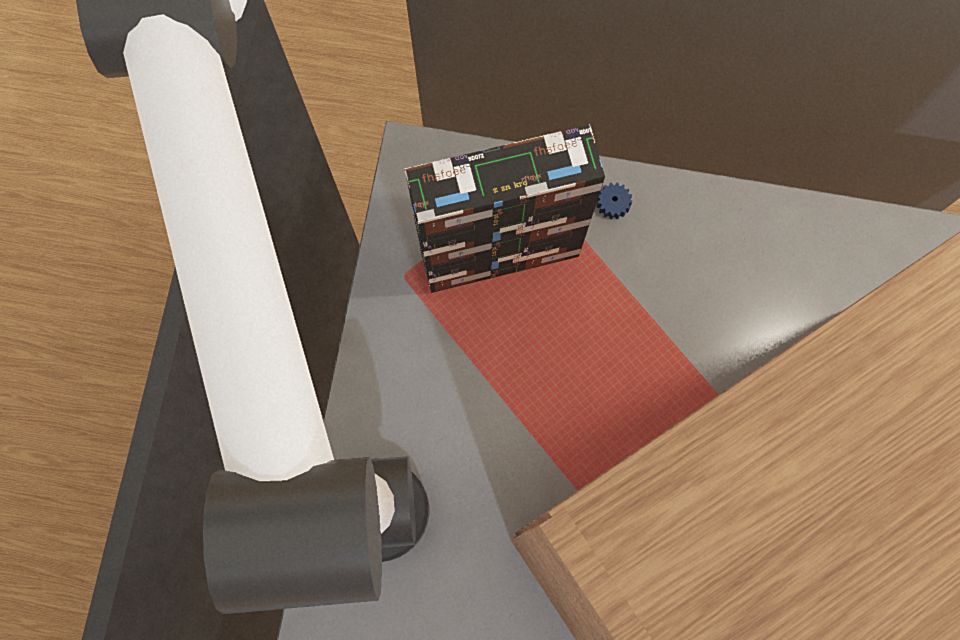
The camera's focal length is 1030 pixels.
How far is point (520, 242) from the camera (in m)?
1.145
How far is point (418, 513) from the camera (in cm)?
116.8
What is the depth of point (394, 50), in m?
2.103
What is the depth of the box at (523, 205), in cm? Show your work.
Physical size ≈ 18.9 cm
Edge pixels: (417, 231), (601, 187)
Size in pixels = sqrt((601 - 417)^2 + (231 - 187)^2) = 189 px
Distance from the camera = focal length * physical size / size in pixels = 1030 * 18.9 / 189 = 103.0 cm
